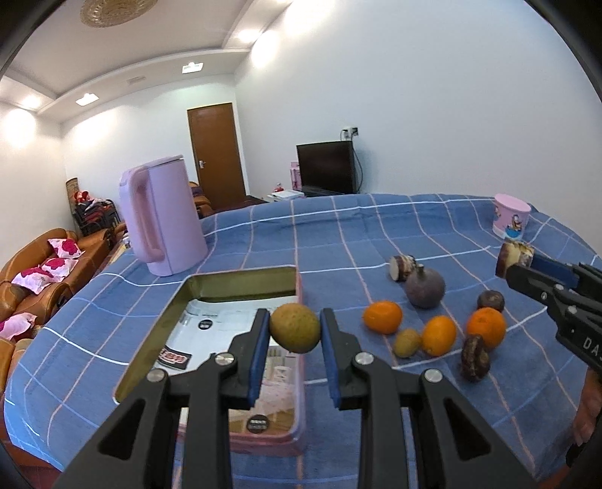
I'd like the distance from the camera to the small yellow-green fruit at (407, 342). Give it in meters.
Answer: 0.176
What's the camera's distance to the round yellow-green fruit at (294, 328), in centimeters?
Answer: 10.2
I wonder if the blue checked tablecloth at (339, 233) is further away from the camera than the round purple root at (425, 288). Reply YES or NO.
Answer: YES.
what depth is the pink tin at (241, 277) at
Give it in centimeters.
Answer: 28.1
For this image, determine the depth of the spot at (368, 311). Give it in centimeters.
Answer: 21.8
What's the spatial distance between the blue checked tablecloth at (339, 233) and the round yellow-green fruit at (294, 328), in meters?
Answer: 0.358
